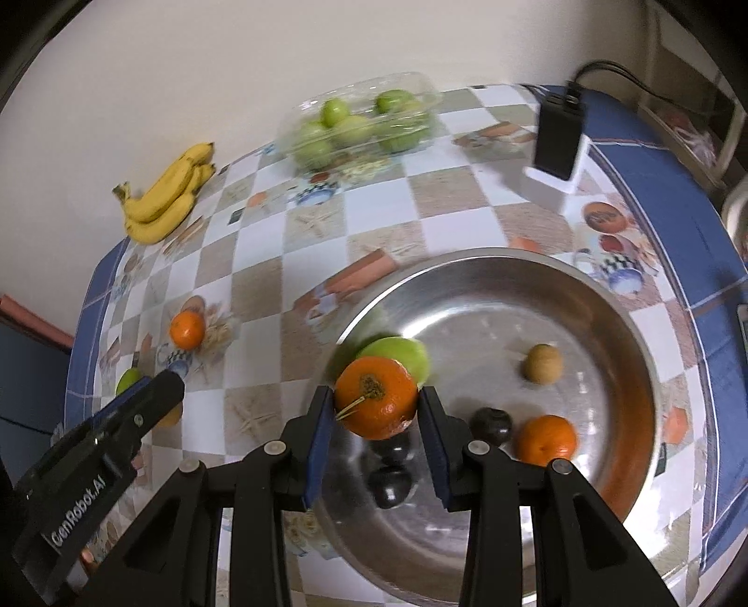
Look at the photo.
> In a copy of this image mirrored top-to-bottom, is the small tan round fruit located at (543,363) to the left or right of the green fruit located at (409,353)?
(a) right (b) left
(a) right
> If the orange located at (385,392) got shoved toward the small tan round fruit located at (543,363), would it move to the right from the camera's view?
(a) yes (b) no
(a) yes
